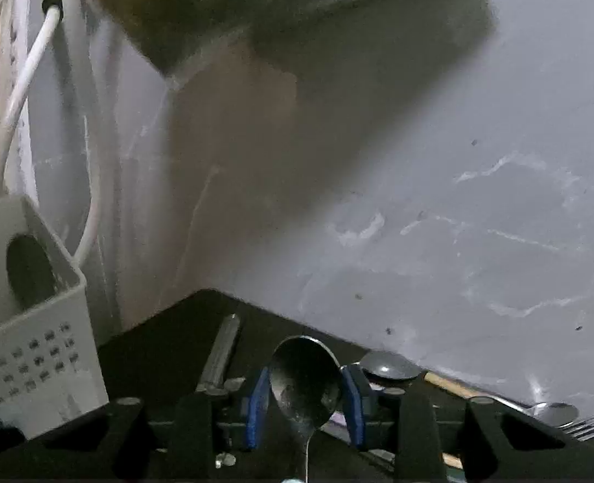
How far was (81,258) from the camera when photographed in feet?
1.62

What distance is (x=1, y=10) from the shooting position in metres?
0.36

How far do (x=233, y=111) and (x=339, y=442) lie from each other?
0.31m

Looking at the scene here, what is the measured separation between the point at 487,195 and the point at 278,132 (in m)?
0.19

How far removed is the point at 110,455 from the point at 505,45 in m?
0.31

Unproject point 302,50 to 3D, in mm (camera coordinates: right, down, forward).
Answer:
(4, -165, 324)

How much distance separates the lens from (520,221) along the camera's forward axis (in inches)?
10.60

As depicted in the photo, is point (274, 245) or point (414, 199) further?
point (274, 245)

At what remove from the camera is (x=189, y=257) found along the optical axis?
0.48m

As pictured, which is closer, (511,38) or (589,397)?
(511,38)

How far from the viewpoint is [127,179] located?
50.5 centimetres

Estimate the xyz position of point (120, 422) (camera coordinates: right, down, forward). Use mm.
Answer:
(-36, 36, 71)

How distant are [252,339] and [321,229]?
12.2cm

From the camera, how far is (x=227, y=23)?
0.759ft

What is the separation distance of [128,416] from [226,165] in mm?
352

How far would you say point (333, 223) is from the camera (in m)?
0.36

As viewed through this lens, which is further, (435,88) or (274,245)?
(274,245)

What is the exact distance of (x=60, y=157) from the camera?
1.651 feet

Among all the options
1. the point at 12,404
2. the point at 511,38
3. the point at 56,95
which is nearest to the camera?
the point at 12,404

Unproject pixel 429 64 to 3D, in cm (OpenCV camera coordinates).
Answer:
(9.7, -13.4, 27.3)

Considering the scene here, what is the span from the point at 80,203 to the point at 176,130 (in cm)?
23.5

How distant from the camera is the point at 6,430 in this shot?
0.536 ft

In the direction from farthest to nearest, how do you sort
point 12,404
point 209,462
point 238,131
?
point 238,131, point 12,404, point 209,462
